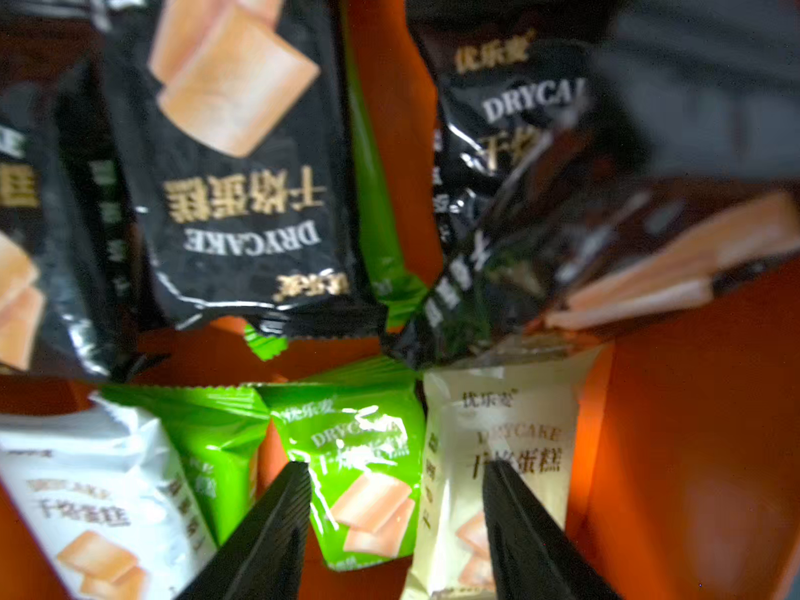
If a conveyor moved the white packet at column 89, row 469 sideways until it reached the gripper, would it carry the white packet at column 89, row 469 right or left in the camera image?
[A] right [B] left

[A] right

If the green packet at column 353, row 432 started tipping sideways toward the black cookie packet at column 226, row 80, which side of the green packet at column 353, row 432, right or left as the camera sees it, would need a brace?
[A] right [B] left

[B] left

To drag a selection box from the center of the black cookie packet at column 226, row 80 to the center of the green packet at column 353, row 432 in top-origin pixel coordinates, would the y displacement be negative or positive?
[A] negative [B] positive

[B] positive

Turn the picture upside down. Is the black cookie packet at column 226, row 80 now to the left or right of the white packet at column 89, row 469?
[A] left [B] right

[A] left

